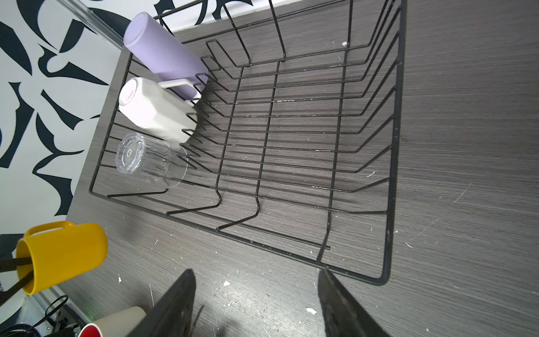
**Question:** how to center the jaws on the lilac tumbler located at x=167, y=57? left or right, up or down, how much
A: left: 156 mm, then up: 103 mm
B: right: 156 mm, then up: 103 mm
C: left: 156 mm, then down: 103 mm
D: right: 156 mm, then down: 103 mm
**Answer:** A

**Question:** How far does the hand have to reach forward to get level with the yellow mug located at x=68, y=250?
A: 141 mm
B: 89 mm
**Answer:** A

**Question:** Does aligning the hand with the yellow mug located at x=68, y=250 involve moving right?
A: No
B: Yes
**Answer:** A

**Question:** How far does the arm still need to advance before the fingertips are even with the lilac tumbler located at x=167, y=57?
A: 481 mm
B: 294 mm
**Answer:** B

